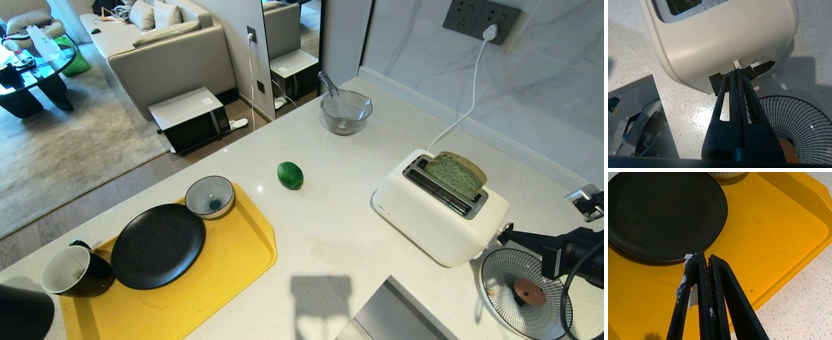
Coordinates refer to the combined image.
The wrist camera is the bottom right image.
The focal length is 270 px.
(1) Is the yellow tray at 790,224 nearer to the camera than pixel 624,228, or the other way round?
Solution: That's pixel 624,228.
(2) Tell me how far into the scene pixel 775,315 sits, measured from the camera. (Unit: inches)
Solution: The camera is 14.8 inches from pixel 775,315.
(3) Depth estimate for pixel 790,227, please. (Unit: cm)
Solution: Around 46.2 centimeters.
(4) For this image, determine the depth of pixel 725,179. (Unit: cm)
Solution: Approximately 47.8 centimeters.
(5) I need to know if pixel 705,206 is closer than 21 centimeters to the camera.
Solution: No.
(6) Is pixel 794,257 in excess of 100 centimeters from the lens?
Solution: No.
